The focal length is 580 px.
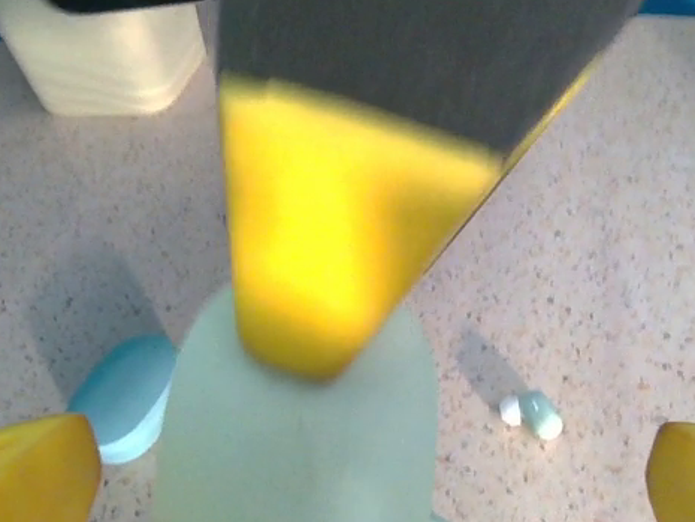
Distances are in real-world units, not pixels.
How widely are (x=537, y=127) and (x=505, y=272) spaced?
26.3 centimetres

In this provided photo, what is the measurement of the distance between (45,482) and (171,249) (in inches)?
11.36

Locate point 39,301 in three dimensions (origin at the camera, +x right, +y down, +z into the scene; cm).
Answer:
(-17.9, 2.3, 34.2)

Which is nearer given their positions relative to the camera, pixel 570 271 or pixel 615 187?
pixel 570 271

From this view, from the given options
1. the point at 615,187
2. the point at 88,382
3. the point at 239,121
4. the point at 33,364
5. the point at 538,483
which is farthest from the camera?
the point at 615,187

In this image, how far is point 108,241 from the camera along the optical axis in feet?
1.22

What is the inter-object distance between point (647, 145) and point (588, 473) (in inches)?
9.33

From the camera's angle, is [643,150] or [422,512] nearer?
[422,512]

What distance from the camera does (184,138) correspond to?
43.9 centimetres

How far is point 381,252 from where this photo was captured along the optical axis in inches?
2.71

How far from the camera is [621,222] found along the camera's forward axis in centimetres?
33.7

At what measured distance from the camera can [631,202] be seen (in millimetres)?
346

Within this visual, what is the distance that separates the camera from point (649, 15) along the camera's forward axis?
537 millimetres

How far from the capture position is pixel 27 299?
344 millimetres

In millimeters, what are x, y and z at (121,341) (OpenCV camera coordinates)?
(-121, 43, 316)

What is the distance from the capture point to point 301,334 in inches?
3.00

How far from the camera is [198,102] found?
471mm

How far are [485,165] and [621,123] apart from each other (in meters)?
0.39

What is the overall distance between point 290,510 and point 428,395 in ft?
0.08

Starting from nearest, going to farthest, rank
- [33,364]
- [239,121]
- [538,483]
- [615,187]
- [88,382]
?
[239,121] → [538,483] → [88,382] → [33,364] → [615,187]

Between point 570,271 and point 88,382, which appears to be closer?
point 88,382

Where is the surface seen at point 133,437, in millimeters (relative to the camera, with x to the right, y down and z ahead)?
(-92, 76, 256)

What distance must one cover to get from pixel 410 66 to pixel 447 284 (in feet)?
0.85
